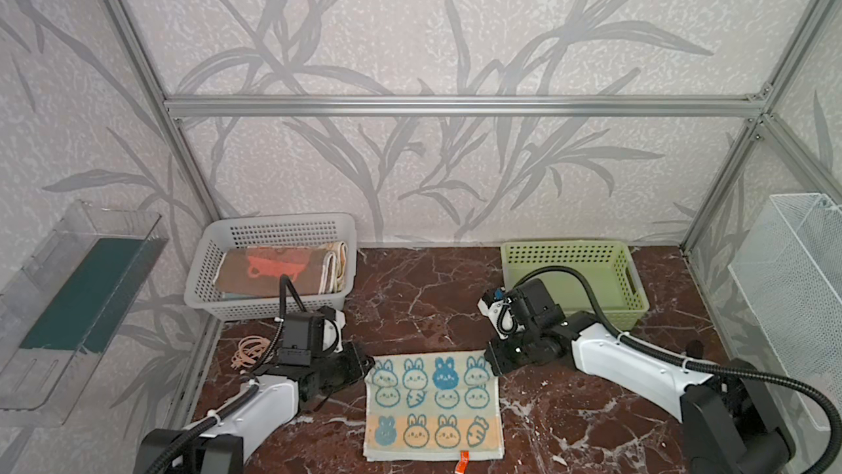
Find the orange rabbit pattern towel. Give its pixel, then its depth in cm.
(335, 272), 110.3 cm
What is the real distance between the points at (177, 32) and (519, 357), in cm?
84.3
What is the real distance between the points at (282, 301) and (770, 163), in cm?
100.1
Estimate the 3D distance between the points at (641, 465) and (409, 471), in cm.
42.6
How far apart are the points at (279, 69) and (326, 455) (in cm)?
74.2
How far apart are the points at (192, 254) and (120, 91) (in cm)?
36.3
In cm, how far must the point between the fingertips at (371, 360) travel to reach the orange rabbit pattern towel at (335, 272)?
26.9
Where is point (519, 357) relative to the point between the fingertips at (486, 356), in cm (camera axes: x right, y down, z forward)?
4.3, -1.5, -12.4
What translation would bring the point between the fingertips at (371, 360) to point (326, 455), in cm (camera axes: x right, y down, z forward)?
-7.9, 17.3, -2.8
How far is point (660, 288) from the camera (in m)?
1.17
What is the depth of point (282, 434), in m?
0.93
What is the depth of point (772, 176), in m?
0.99
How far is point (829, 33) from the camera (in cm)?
84.3
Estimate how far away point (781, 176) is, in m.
0.97
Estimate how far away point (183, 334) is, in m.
1.09
